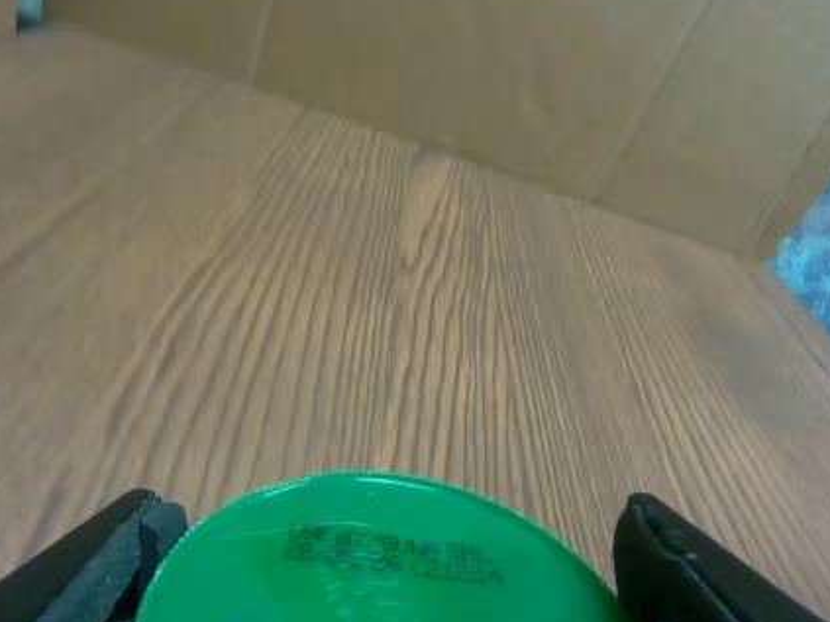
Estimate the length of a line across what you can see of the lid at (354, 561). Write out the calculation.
Physical size: about 5.8 cm
Endpoints: (165, 561), (579, 561)
Size in pixels = 579 - 165 = 414 px
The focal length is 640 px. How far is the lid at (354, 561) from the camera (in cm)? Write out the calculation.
Depth = focal length * physical size / size in pixels = 640 * 5.8 / 414 = 9.0 cm
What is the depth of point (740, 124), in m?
0.64
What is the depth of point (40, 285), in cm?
31.5
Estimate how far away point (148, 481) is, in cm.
24.6
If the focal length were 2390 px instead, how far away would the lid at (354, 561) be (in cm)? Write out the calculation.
Depth = focal length * physical size / size in pixels = 2390 * 5.8 / 414 = 33.5 cm
